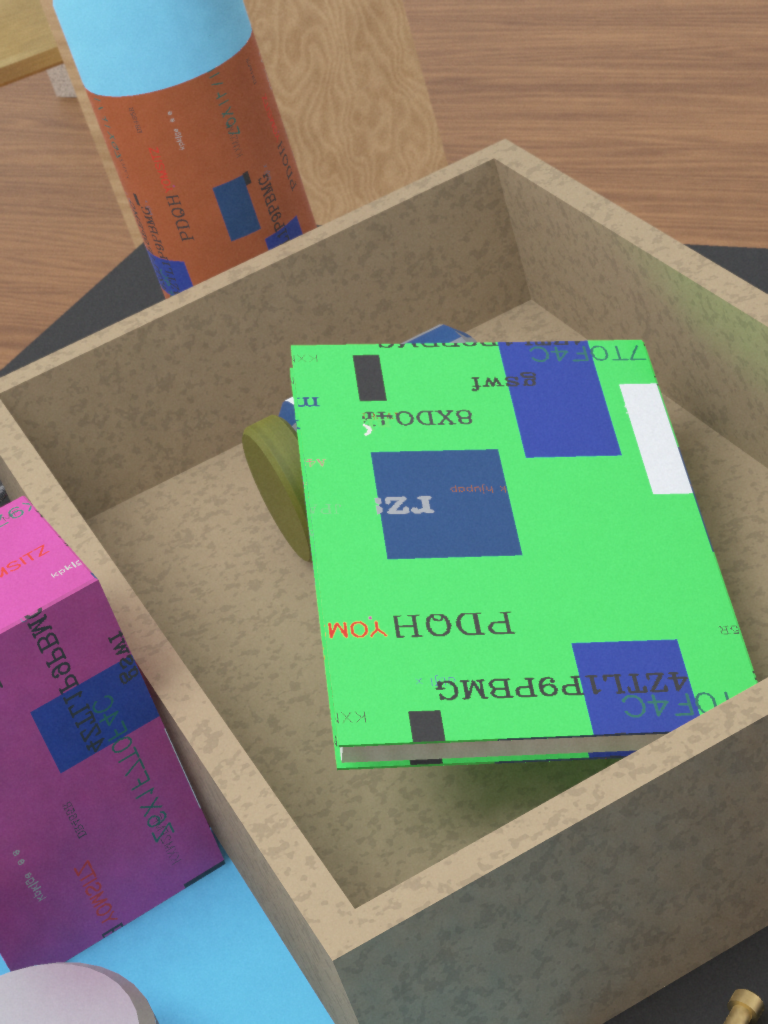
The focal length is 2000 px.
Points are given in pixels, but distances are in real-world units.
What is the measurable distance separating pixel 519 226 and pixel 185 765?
1.069 feet

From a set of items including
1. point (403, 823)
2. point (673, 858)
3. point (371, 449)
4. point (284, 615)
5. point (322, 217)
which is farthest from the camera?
point (322, 217)

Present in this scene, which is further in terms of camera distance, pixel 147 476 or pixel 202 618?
pixel 147 476

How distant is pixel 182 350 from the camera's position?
2.745 ft

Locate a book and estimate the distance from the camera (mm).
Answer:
(506, 554), 663 mm

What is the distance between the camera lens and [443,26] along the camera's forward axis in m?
3.271

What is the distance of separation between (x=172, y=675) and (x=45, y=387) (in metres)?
0.227

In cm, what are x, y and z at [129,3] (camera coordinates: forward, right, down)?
(80.3, -10.2, -20.4)

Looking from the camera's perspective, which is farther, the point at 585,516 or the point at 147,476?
the point at 147,476

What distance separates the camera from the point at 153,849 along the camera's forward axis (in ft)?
2.114

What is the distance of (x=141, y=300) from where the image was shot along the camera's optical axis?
1012mm

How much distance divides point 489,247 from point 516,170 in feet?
0.148

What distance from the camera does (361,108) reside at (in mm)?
2434

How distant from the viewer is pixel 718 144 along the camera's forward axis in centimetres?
268.0

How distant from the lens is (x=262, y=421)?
76.1cm

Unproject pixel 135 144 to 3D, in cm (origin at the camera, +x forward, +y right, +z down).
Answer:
(84.3, -10.5, -15.5)

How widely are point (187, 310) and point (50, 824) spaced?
27.7 cm

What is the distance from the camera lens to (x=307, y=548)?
2.480 feet
